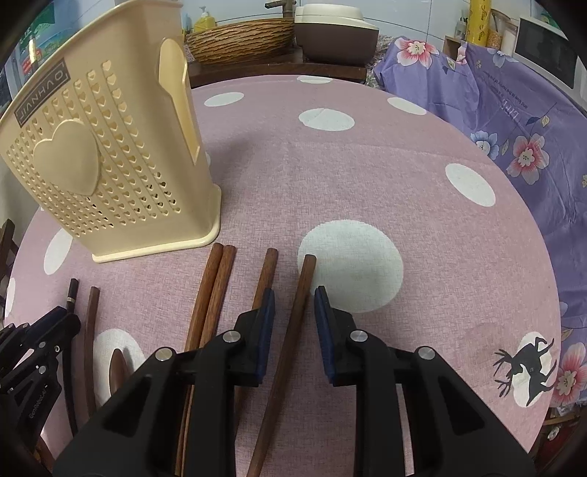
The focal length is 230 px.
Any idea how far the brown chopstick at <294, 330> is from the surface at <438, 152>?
25.5 centimeters.
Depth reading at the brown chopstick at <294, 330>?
11.6 centimeters.
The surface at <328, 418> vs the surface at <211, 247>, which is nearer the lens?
The surface at <328, 418>.
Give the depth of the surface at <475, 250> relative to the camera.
14.2 centimeters.
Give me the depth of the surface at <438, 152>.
22.0 centimeters.
